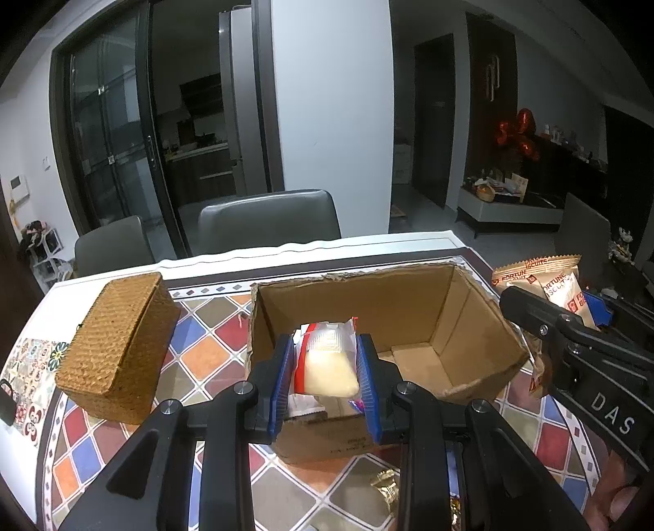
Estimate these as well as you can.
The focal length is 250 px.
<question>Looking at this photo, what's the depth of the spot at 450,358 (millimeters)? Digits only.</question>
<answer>294</answer>
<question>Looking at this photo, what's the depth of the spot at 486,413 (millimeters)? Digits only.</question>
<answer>59</answer>
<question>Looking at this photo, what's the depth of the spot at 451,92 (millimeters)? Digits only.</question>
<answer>1848</answer>
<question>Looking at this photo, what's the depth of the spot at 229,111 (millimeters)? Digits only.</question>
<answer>1156</answer>
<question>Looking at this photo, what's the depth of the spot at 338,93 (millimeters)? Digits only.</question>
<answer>985</answer>
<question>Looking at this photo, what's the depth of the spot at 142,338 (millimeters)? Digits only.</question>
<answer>295</answer>
